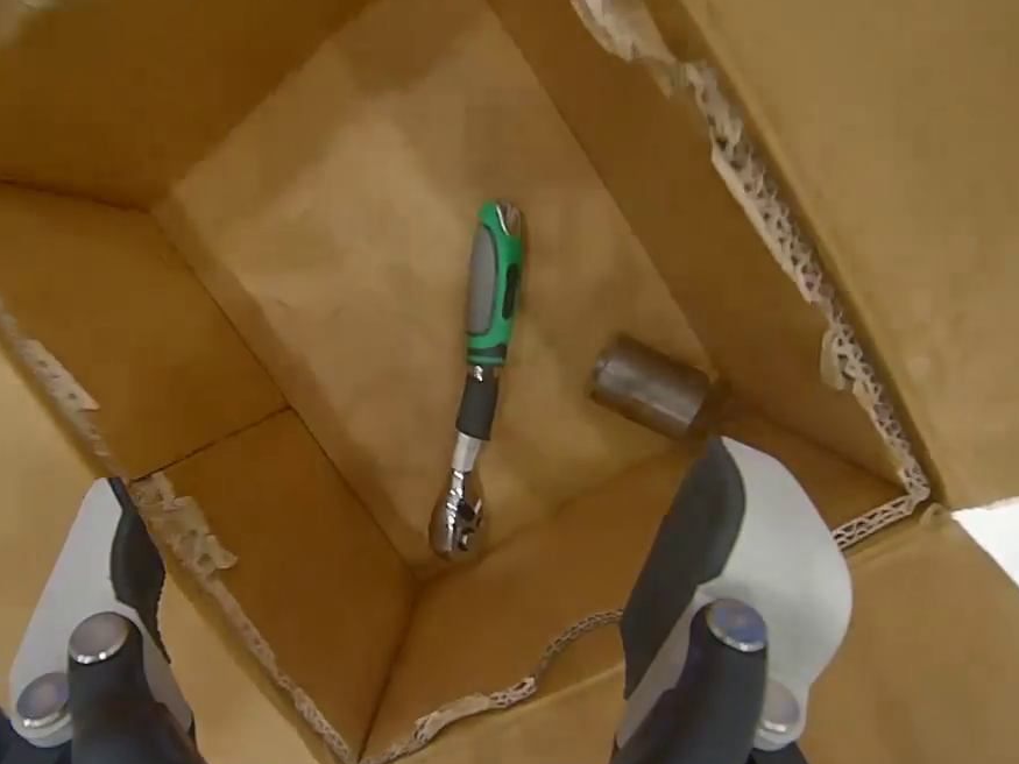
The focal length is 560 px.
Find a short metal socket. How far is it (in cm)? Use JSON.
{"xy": [649, 386], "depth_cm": 28.1}
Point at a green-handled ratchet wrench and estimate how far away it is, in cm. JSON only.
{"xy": [480, 366], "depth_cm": 30.7}
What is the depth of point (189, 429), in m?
0.262
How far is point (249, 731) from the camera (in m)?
0.219
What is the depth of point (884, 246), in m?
0.135
